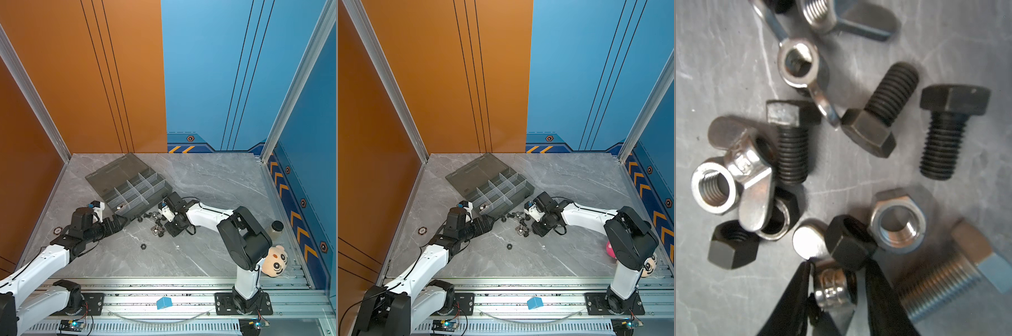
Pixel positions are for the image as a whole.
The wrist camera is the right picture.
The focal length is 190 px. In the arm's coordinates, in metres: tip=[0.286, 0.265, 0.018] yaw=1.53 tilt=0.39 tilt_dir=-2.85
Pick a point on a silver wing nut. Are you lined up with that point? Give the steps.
Silver wing nut: at (834, 290)
Spot straight below the gripper: (836, 270)
Gap right in the image ≈ 0.001 m
Gap up in the image ≈ -0.002 m
Image right, in the arm's axes = (cos(yaw), sin(yaw)) = (cos(1.53), sin(1.53)) = (0.041, 0.999)
Image up, in the arm's axes = (-sin(yaw), cos(yaw)) = (-0.999, 0.041)
Move = gap right × image right + gap up × image up = 0.001 × (0.041, 0.999) + (-0.002) × (-0.999, 0.041) = (0.002, 0.001) m
Target = tip + move = (0.286, 0.265) + (0.002, 0.001) = (0.288, 0.266) m
Length of the move = √(0.002² + 0.001²) = 0.002 m
Lined up (within 0.02 m)? 0.002 < 0.02, so yes
